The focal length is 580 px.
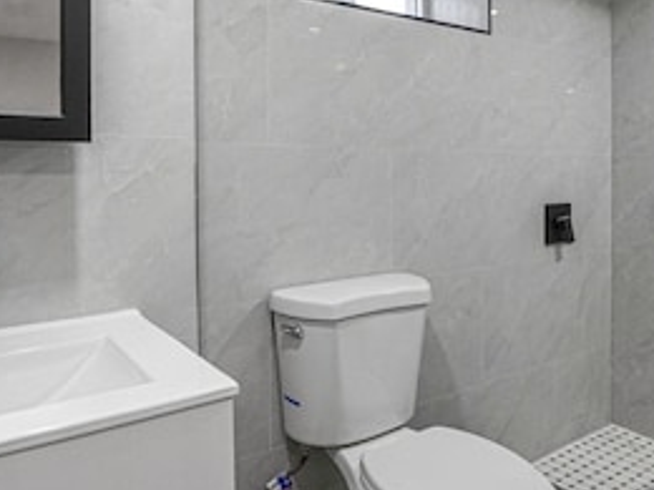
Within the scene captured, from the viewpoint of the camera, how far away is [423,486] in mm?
1314

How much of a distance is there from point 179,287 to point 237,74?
58cm

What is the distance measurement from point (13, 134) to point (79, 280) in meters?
0.31

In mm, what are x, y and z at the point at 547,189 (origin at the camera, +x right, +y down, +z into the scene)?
(861, -222, 2161)

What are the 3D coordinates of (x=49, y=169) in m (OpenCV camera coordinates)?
(-0.53, -0.15, 1.16)

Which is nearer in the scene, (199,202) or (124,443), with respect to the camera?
(124,443)

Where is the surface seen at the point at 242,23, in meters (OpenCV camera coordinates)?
(-0.21, -0.59, 1.49)

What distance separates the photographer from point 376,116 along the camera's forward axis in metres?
1.73

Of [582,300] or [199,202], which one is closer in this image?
[199,202]

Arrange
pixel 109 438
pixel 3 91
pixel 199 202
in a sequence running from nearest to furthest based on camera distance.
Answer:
pixel 109 438 → pixel 3 91 → pixel 199 202

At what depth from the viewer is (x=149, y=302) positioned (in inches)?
50.2

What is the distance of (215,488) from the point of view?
34.5 inches

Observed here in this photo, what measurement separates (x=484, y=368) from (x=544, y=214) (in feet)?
2.04

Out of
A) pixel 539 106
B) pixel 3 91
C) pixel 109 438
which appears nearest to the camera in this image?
pixel 109 438

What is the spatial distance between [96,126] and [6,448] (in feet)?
2.20

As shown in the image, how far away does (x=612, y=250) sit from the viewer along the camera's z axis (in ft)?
7.87

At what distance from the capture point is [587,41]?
2.23 meters

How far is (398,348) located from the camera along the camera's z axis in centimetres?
160

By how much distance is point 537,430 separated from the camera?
2.21 meters

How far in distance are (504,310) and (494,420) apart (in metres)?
0.39

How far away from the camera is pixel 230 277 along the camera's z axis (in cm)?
154

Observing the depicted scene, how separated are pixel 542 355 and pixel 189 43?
1.70 meters

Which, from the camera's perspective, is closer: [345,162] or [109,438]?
[109,438]
